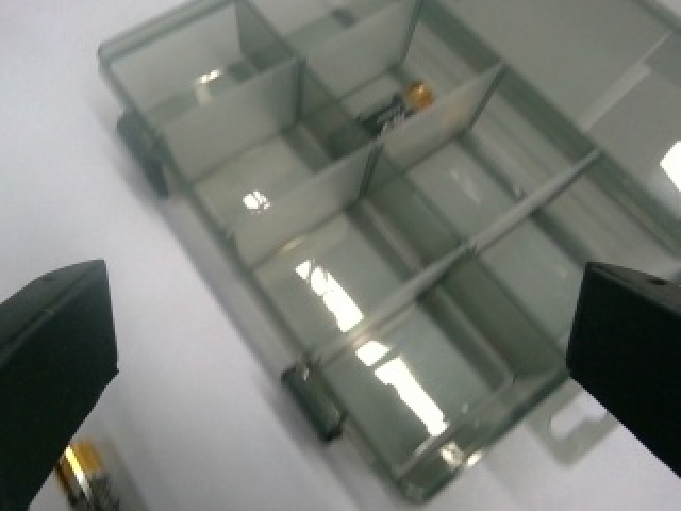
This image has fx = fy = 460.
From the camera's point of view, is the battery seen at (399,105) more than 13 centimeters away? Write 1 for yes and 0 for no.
1

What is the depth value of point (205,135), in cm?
~17.8 centimeters.

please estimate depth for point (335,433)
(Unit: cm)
~14.3 centimeters.

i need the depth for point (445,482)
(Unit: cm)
~12.9 centimeters.

